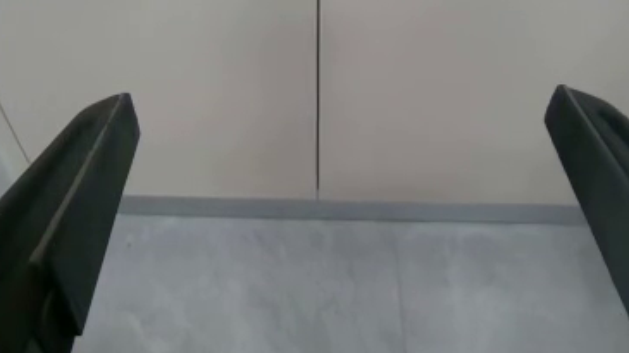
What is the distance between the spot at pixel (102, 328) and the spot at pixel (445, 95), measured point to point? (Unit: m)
I'd say 0.614 metres.
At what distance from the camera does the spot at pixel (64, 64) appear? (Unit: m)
Approximately 0.672 metres.
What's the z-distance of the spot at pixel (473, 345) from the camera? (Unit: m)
That's 0.854 metres.
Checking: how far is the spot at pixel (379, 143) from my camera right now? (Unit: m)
It's 0.781 metres away.
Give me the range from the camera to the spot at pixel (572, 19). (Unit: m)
Approximately 0.619 metres.
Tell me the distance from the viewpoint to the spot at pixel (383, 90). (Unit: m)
It's about 0.704 metres away.
